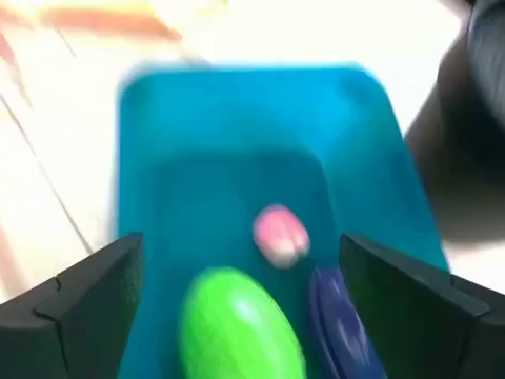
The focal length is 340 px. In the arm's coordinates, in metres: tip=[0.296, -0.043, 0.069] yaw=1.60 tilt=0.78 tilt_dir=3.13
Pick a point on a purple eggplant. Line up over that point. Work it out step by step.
Purple eggplant: pixel (339, 320)
Where the gripper would land: (236, 276)
Offset right in the image ≈ 0.052 m
Offset up in the image ≈ -0.019 m
Image right, in the arm's axes = (cos(yaw), sin(yaw)) = (cos(1.60), sin(1.60)) = (-0.029, 1.000)
Image up, in the arm's axes = (-sin(yaw), cos(yaw)) = (-1.000, -0.029)
Move = offset right × image right + offset up × image up = 0.052 × (-0.029, 1.000) + (-0.019) × (-1.000, -0.029) = (0.017, 0.053) m
Goal = tip + move = (0.296, -0.043) + (0.017, 0.053) = (0.313, 0.010) m
Length of the move = √(0.017² + 0.053²) = 0.056 m
Lined up already (within 0.02 m)? 0.056 ≥ 0.02, so no
